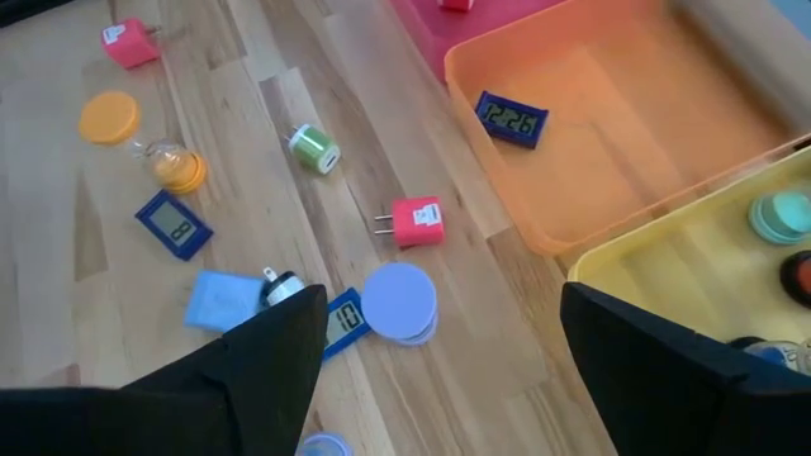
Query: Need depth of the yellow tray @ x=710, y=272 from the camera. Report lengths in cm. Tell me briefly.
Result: 32.1 cm from the camera.
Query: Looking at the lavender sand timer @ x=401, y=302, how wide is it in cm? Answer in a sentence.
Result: It measures about 4.4 cm.
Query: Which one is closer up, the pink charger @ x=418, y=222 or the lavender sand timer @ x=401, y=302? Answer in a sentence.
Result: That's the lavender sand timer.
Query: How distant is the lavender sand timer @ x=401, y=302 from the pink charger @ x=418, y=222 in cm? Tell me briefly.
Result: Looks like 9.8 cm.
